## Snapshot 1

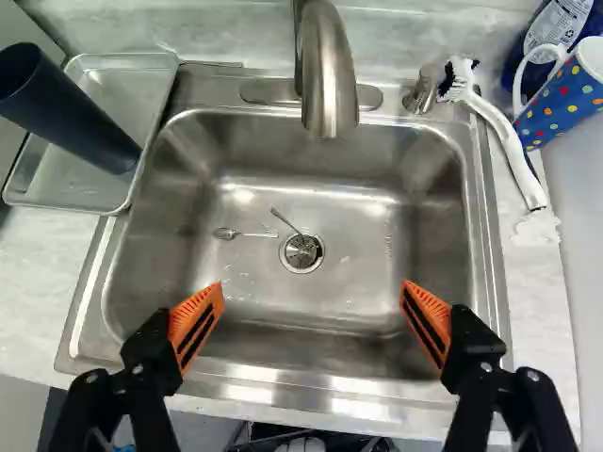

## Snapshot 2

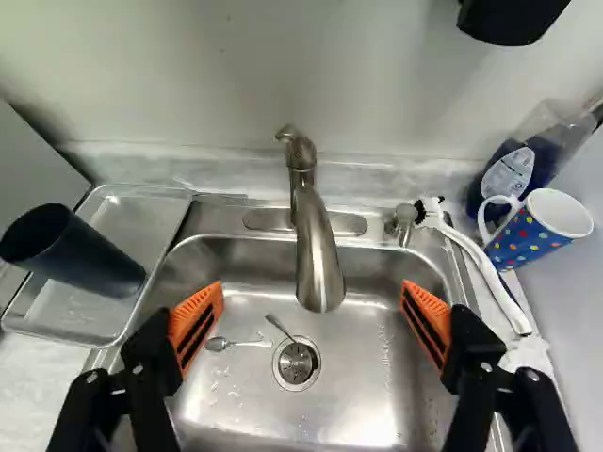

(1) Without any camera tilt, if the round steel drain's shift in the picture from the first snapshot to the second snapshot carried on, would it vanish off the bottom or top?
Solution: bottom
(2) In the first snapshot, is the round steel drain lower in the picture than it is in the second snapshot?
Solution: no
